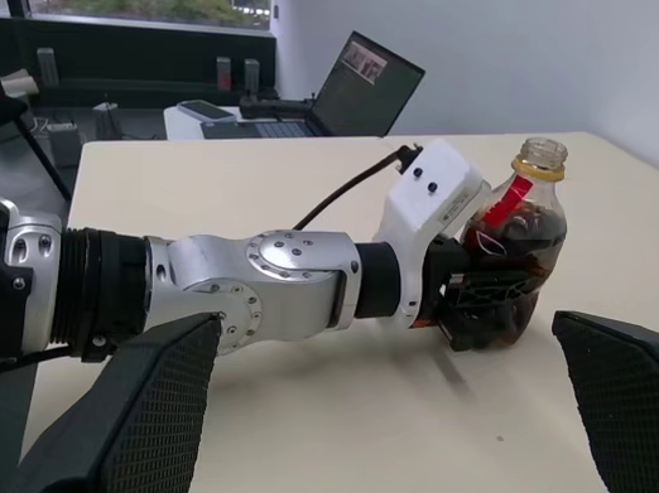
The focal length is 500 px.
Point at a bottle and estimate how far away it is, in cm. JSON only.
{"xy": [513, 238], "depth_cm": 29.9}
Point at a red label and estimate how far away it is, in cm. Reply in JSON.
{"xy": [504, 207], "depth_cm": 29.9}
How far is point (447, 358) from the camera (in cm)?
35.4
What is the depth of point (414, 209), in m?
0.276
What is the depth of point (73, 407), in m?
0.065
